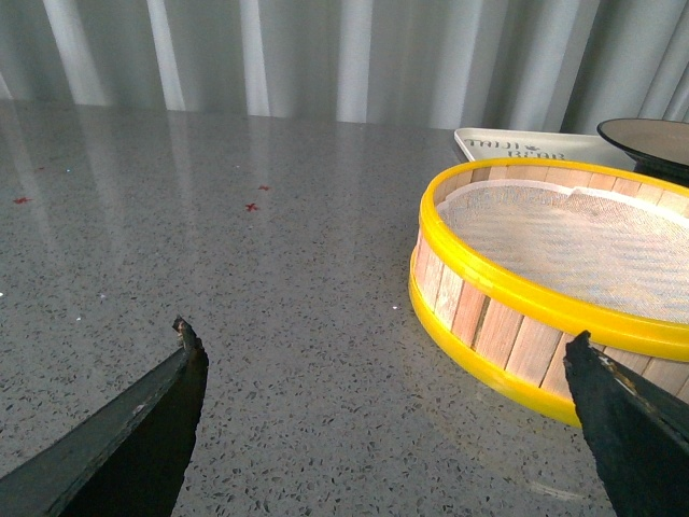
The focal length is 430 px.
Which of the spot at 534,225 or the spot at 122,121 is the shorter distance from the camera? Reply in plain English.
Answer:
For the spot at 534,225 versus the spot at 122,121, closer to the camera is the spot at 534,225.
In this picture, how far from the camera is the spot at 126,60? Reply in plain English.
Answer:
The distance from the camera to the spot at 126,60 comes out to 69.4 centimetres.
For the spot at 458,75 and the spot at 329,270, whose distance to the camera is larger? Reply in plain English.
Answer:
Depth comparison of the spot at 458,75 and the spot at 329,270: the farther is the spot at 458,75.
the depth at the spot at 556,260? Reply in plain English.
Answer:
The camera depth at the spot at 556,260 is 29.9 centimetres.
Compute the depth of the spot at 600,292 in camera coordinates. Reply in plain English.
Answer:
Along the camera's viewing axis, the spot at 600,292 is 26.7 centimetres out.
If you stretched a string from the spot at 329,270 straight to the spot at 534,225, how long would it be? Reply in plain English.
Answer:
Straight-line distance, the spot at 329,270 to the spot at 534,225: 16.8 centimetres.
